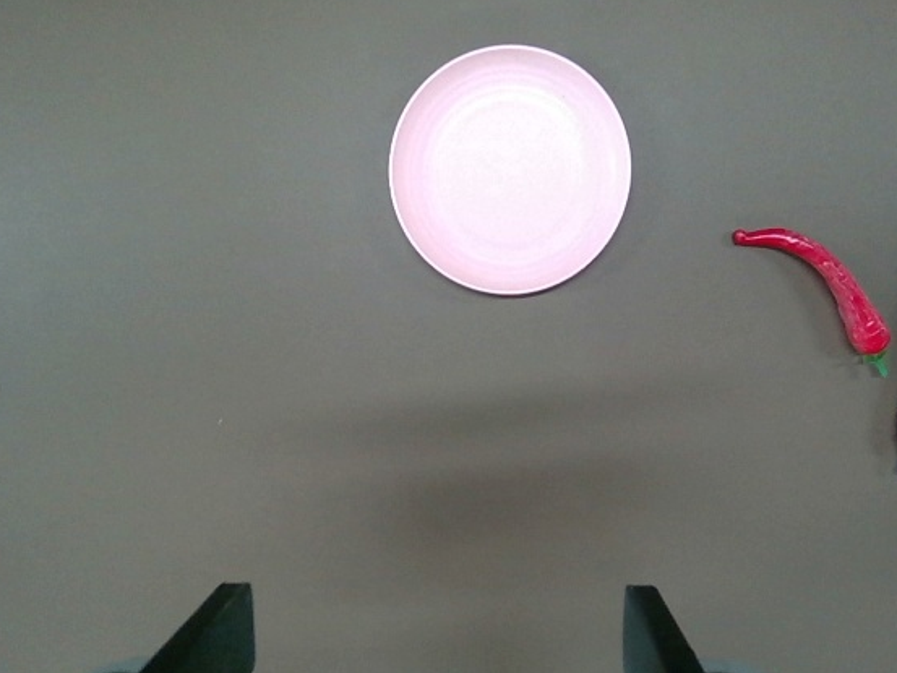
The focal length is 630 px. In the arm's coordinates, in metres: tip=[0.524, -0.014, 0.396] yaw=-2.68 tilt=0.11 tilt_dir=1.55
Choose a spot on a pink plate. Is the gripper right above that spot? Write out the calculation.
Pink plate: pixel (510, 159)
Going straight down, the gripper lands at: (492, 347)
Offset right in the image ≈ 0.017 m
Offset up in the image ≈ 0.158 m
Image right, in the arm's axes = (cos(yaw), sin(yaw)) = (cos(-2.68), sin(-2.68)) = (-0.895, -0.445)
Image up, in the arm's axes = (-sin(yaw), cos(yaw)) = (0.445, -0.895)
Move = offset right × image right + offset up × image up = 0.017 × (-0.895, -0.445) + 0.158 × (0.445, -0.895) = (0.055, -0.149) m
Target = tip + move = (0.524, -0.014) + (0.055, -0.149) = (0.579, -0.163) m
Distance to move = √(0.055² + (-0.149)²) = 0.159 m
Lined up (within 0.02 m)? 0.159 ≥ 0.02, so no
